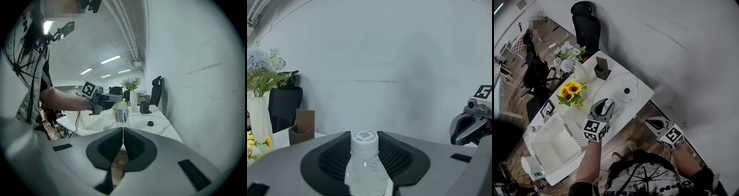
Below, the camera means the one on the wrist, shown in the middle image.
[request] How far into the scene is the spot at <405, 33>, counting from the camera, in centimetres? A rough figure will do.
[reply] 49 cm
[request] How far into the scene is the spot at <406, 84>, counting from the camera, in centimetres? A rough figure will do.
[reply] 52 cm
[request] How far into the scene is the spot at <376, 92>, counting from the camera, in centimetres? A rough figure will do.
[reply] 56 cm
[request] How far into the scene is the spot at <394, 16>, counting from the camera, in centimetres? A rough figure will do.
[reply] 48 cm
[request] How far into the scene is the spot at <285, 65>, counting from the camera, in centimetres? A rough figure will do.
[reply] 72 cm
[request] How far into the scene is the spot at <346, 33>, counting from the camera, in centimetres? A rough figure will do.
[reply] 55 cm
